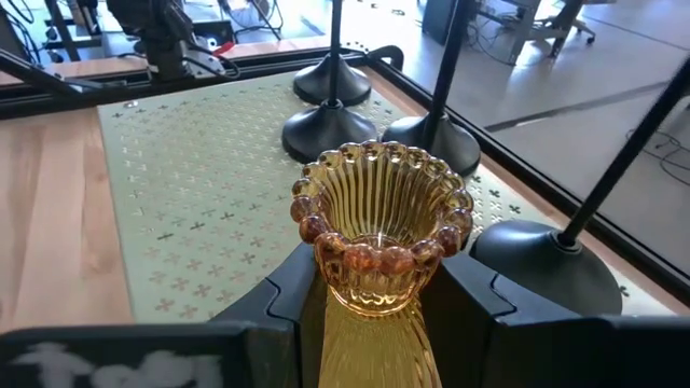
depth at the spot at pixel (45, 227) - 34.9 centimetres
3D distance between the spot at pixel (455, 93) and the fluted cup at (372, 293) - 290.1 centimetres
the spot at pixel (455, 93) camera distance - 273.2 centimetres
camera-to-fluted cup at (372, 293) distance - 8.1 centimetres
